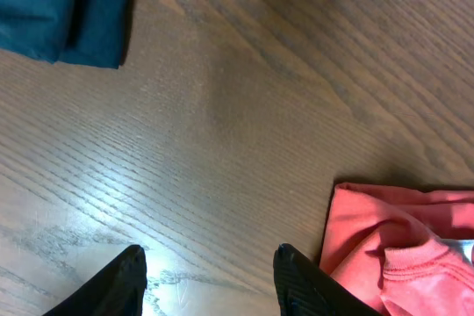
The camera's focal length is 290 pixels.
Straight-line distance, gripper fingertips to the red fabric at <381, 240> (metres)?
0.188 m

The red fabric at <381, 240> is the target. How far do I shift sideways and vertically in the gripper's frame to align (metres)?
right 0.135 m, then down 0.083 m

